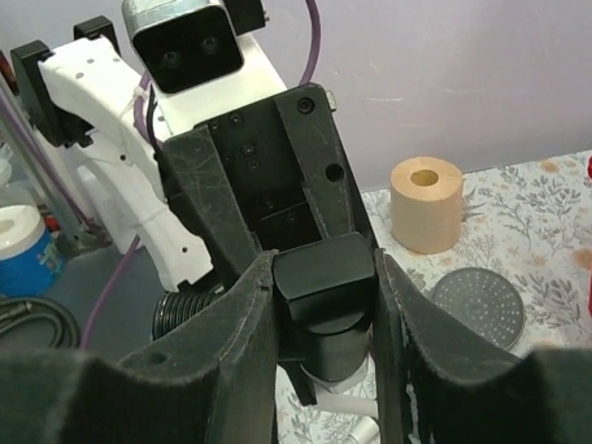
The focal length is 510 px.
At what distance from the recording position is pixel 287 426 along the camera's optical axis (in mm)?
601

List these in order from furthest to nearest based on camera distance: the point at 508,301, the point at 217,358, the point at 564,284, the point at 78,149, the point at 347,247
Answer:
the point at 564,284
the point at 508,301
the point at 78,149
the point at 347,247
the point at 217,358

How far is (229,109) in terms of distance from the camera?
0.775ft

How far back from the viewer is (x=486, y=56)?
803mm

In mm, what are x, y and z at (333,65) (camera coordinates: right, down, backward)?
(59, -247, -793)

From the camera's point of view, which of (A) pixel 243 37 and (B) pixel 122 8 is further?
(A) pixel 243 37

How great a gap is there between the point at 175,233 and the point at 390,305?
496 millimetres

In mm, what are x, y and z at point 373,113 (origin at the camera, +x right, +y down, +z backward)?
(132, -184, -854)

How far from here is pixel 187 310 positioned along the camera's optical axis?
575 mm

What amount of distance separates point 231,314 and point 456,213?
2.211 ft

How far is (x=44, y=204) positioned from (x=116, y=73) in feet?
1.735

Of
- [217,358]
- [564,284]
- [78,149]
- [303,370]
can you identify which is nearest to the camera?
[217,358]

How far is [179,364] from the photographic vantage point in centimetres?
7.3

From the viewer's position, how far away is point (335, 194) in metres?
0.212

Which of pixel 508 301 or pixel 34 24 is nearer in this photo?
pixel 508 301

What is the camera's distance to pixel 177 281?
0.579 metres

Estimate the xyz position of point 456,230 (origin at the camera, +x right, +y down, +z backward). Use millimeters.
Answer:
(240, 13, -748)

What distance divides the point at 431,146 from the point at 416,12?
0.816 ft

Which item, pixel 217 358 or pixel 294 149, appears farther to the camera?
pixel 294 149

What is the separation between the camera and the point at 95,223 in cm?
90.6

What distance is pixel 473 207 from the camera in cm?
81.9

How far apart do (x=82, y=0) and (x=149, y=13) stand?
1.946ft
